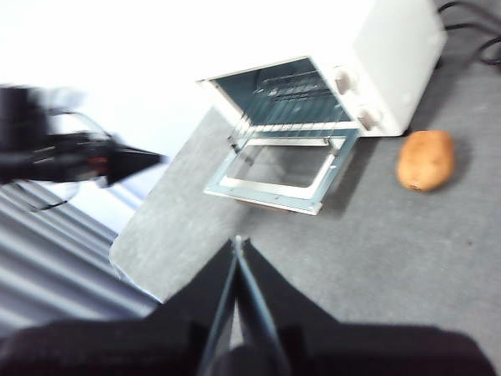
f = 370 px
### Relative to the oven located at (x=384, y=51), is the camera's pointing error a rightward one?
1. yes 2. no
2

### If a marble started at the oven located at (x=384, y=51) and rolled straight toward the right edge of the photo, would it cross the photo's centre line?
1. no 2. yes
1

